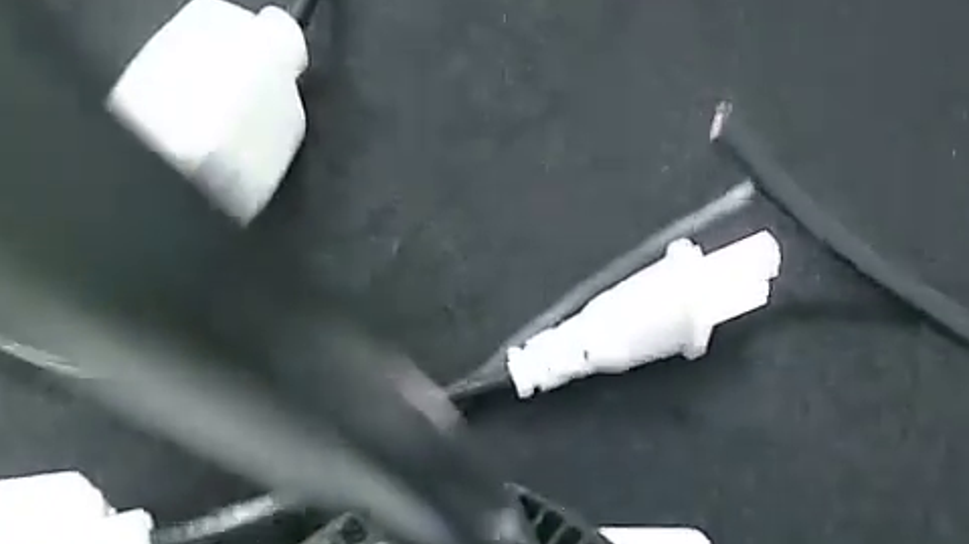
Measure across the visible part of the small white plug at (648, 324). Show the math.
Physical size ≈ 4.9 cm
Edge pixels: (550, 389), (775, 242)
Apparent size = √((775 − 550)² + (389 − 242)²) = 269 px
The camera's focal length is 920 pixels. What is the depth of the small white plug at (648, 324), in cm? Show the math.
Distance from the camera = focal length × physical size / apparent size = 920 × 4.9 / 269 = 16.8 cm
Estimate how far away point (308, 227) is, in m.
0.18
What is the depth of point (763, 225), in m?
0.19
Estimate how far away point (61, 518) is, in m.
0.15
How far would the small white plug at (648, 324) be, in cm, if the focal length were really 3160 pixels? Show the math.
Distance from the camera = focal length × physical size / apparent size = 3160 × 4.9 / 269 = 57.6 cm
